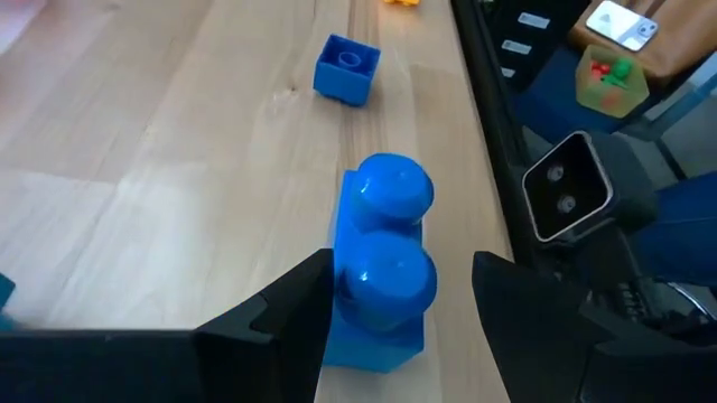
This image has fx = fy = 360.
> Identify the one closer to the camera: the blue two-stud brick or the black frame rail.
the blue two-stud brick
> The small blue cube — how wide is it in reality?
1.3 inches
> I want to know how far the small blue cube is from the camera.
8.1 inches
